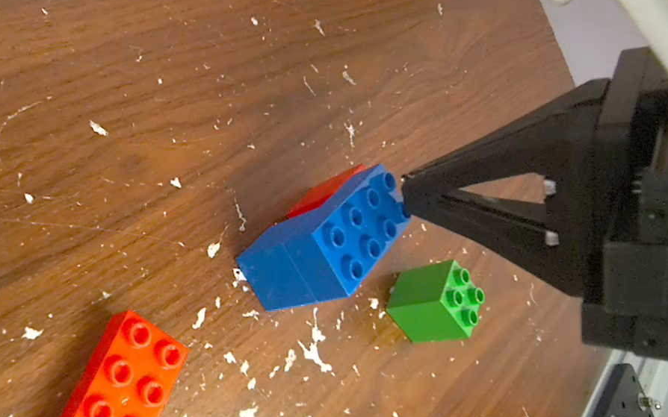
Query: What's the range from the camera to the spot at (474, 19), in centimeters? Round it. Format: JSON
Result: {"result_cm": 52}
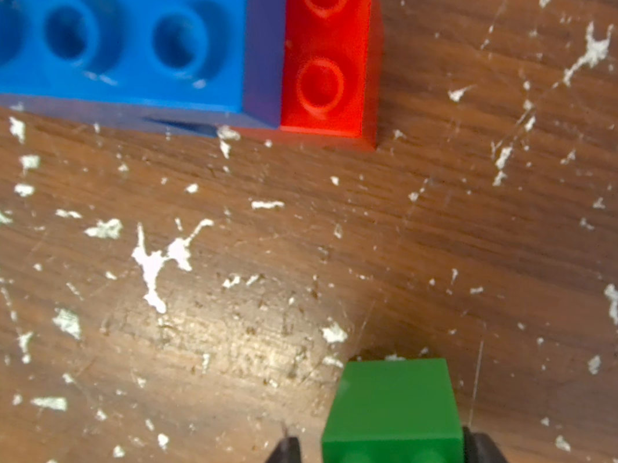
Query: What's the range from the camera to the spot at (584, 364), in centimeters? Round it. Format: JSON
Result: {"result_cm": 10}
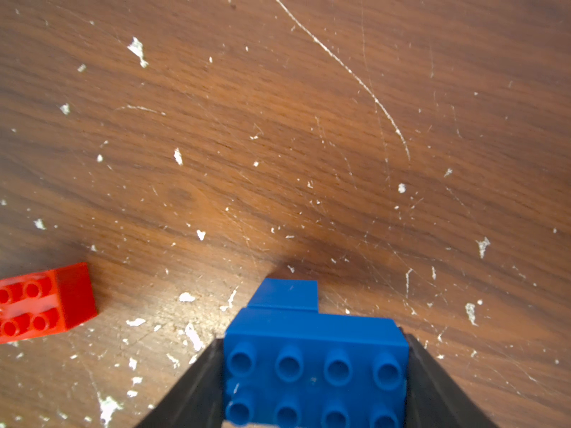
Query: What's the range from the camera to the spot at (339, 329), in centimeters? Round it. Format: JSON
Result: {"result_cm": 8}
